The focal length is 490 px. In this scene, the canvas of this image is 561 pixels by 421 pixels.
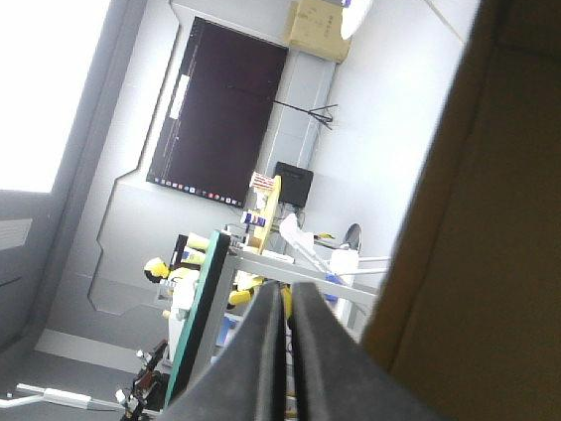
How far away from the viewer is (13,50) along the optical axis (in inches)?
108.36

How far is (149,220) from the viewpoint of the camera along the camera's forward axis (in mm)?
4451

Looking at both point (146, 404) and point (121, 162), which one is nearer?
point (146, 404)

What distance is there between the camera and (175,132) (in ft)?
14.507

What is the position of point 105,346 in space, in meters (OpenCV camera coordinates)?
(-1.544, 1.197, 4.421)

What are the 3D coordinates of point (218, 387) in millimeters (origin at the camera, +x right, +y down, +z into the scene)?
(-9, 27, 76)

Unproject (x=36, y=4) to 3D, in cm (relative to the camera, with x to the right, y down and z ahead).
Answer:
(-141.5, -119.7, 282.9)

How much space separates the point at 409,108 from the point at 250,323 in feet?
10.171

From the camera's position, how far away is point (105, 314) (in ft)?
14.540

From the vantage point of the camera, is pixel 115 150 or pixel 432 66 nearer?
pixel 432 66

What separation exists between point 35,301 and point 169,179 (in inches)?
60.17

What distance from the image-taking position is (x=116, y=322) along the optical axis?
444.9cm

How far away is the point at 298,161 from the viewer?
461.8 cm

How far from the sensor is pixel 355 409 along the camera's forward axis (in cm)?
6.8

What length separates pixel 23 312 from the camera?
4074 mm

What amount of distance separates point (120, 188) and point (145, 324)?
4.090 ft

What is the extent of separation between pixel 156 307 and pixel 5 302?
122.9cm

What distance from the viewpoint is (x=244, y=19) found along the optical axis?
445.9 centimetres

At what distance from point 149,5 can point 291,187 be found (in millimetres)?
2071

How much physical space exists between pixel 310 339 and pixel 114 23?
4.463 m
